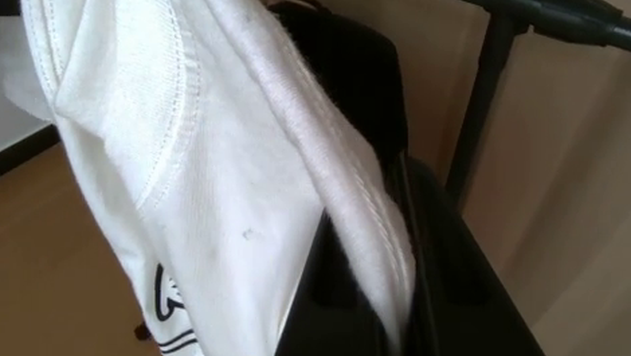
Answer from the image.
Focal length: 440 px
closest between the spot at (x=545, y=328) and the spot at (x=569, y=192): the spot at (x=569, y=192)
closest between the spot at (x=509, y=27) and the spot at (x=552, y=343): the spot at (x=509, y=27)
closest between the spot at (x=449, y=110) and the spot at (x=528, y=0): the spot at (x=528, y=0)
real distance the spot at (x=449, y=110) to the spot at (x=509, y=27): 40.4 centimeters
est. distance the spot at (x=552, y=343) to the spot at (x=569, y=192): 43.0 centimeters
